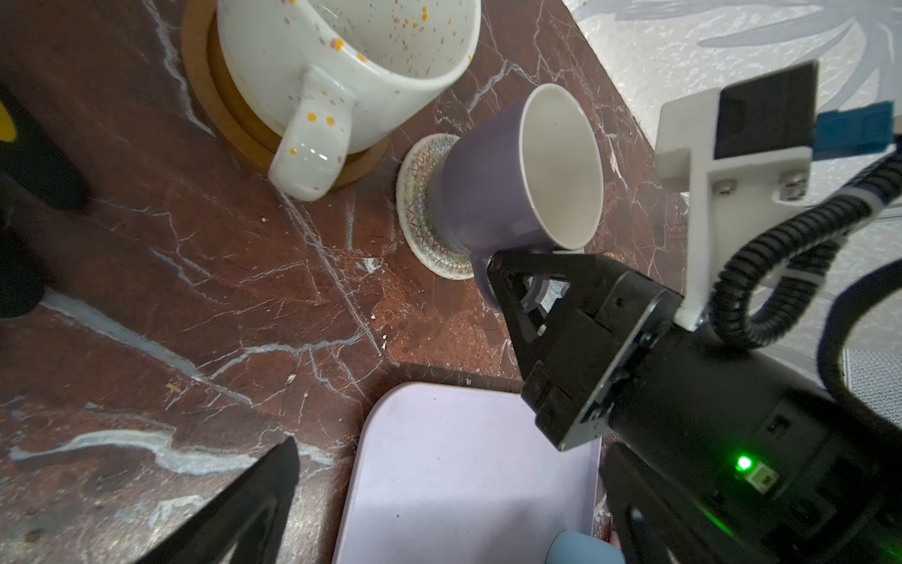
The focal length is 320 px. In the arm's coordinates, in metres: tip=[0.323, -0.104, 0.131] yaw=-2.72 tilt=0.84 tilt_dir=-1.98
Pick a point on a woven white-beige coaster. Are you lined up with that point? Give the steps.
Woven white-beige coaster: pixel (420, 204)
Spot straight below the gripper: (314, 384)
Error right in the picture ~ 0.068 m
Error up in the picture ~ 0.111 m
Picture right, in the arm's axes = (cos(yaw), sin(yaw)) = (cos(-2.72), sin(-2.72)) = (-0.912, -0.409)
Picture up, in the arm's axes = (-sin(yaw), cos(yaw)) = (0.409, -0.912)
Move = error right * picture right + error up * picture up = 0.068 * (-0.912, -0.409) + 0.111 * (0.409, -0.912) = (-0.017, -0.129) m
Goal = tip + move = (0.323, -0.104) + (-0.017, -0.129) = (0.306, -0.233) m
Length of the move = sqrt((-0.017)**2 + (-0.129)**2) = 0.130 m
Lined up (within 0.02 m)? 0.130 >= 0.02, so no
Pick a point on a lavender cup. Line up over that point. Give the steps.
Lavender cup: pixel (513, 185)
Spot straight below the gripper: (314, 384)
Error right in the picture ~ 0.066 m
Error up in the picture ~ 0.100 m
Picture right, in the arm's axes = (cos(yaw), sin(yaw)) = (cos(-2.72), sin(-2.72)) = (-0.912, -0.409)
Picture up, in the arm's axes = (-sin(yaw), cos(yaw)) = (0.409, -0.912)
Move = error right * picture right + error up * picture up = 0.066 * (-0.912, -0.409) + 0.100 * (0.409, -0.912) = (-0.019, -0.118) m
Goal = tip + move = (0.323, -0.104) + (-0.019, -0.118) = (0.304, -0.222) m
Length of the move = sqrt((-0.019)**2 + (-0.118)**2) = 0.120 m
Lined up to begin with (within 0.02 m)? 0.120 >= 0.02, so no
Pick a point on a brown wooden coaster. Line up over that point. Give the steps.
Brown wooden coaster: pixel (204, 98)
Spot straight below the gripper: (314, 384)
Error right in the picture ~ -0.057 m
Error up in the picture ~ 0.134 m
Picture right, in the arm's axes = (cos(yaw), sin(yaw)) = (cos(-2.72), sin(-2.72)) = (-0.912, -0.409)
Picture up, in the arm's axes = (-sin(yaw), cos(yaw)) = (0.409, -0.912)
Move = error right * picture right + error up * picture up = -0.057 * (-0.912, -0.409) + 0.134 * (0.409, -0.912) = (0.107, -0.099) m
Goal = tip + move = (0.323, -0.104) + (0.107, -0.099) = (0.430, -0.203) m
Length of the move = sqrt(0.107**2 + (-0.099)**2) = 0.146 m
Lined up to begin with (within 0.02 m)? 0.146 >= 0.02, so no
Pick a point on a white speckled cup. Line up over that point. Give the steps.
White speckled cup: pixel (341, 73)
Spot straight below the gripper: (314, 384)
Error right in the picture ~ -0.024 m (measured in the arm's xy plane; from this camera angle, the point appears right of the landing spot)
Error up in the picture ~ 0.116 m
Picture right, in the arm's axes = (cos(yaw), sin(yaw)) = (cos(-2.72), sin(-2.72)) = (-0.912, -0.409)
Picture up, in the arm's axes = (-sin(yaw), cos(yaw)) = (0.409, -0.912)
Move = error right * picture right + error up * picture up = -0.024 * (-0.912, -0.409) + 0.116 * (0.409, -0.912) = (0.069, -0.096) m
Goal = tip + move = (0.323, -0.104) + (0.069, -0.096) = (0.392, -0.200) m
Length of the move = sqrt(0.069**2 + (-0.096)**2) = 0.118 m
Lined up to begin with (within 0.02 m)? 0.118 >= 0.02, so no
